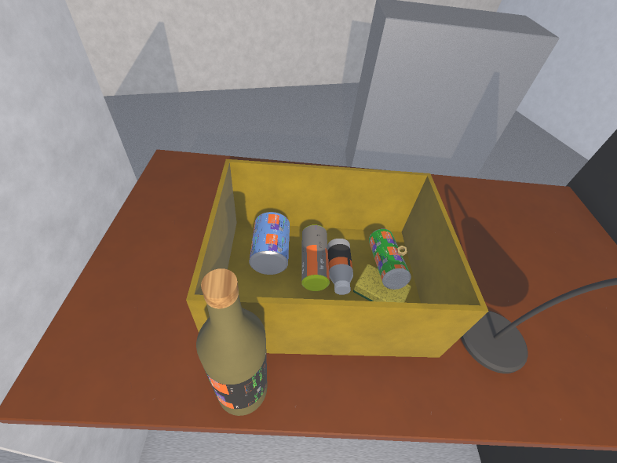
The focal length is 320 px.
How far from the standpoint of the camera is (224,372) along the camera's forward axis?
330 mm

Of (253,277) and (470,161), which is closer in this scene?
(253,277)

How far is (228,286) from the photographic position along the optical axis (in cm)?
27.0

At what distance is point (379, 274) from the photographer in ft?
2.052

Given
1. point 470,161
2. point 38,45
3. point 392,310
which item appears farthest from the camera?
point 470,161

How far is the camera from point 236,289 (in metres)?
0.273

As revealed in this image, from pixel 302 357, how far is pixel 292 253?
0.218 metres

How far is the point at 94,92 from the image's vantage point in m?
0.748

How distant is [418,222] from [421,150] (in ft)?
5.385

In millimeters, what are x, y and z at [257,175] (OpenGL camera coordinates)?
(-101, 110, -619)

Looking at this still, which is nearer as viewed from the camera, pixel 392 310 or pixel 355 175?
pixel 392 310

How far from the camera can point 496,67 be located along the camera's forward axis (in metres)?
1.717

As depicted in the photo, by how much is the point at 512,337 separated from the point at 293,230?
1.542ft

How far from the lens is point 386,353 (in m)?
0.539

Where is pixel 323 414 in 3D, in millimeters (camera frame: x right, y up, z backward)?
(23, -277, -480)

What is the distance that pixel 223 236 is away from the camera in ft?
1.883

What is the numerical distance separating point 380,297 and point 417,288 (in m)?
0.101

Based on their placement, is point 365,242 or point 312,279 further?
point 365,242

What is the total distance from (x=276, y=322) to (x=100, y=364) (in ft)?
0.975

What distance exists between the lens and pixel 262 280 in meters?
0.624

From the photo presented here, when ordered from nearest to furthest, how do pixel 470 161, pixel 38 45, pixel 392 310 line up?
pixel 392 310, pixel 38 45, pixel 470 161

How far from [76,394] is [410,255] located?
63.2 centimetres

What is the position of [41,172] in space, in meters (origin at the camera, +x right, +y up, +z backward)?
(-0.515, 0.114, -0.612)
